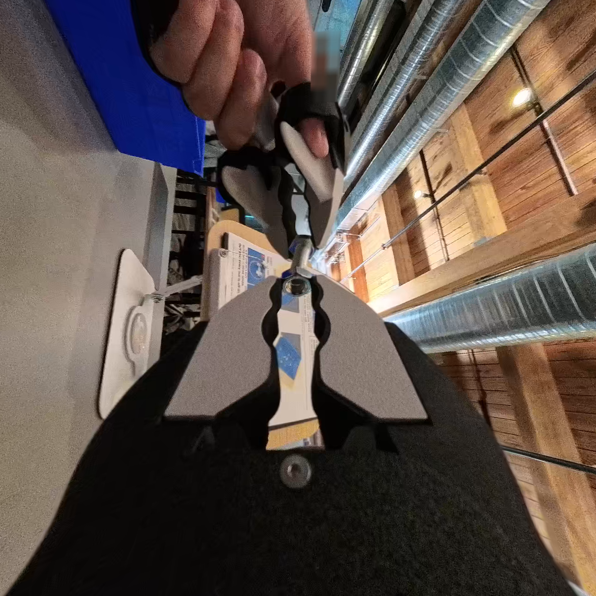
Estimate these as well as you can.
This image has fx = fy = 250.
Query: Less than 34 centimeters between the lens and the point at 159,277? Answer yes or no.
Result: no
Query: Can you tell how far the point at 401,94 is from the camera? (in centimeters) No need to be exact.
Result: 310 centimeters
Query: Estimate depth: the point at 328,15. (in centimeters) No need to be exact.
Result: 377 centimeters
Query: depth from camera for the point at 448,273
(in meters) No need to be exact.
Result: 2.43 meters
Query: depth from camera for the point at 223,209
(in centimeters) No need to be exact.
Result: 289 centimeters
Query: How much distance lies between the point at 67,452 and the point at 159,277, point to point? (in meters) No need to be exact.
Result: 0.36 meters
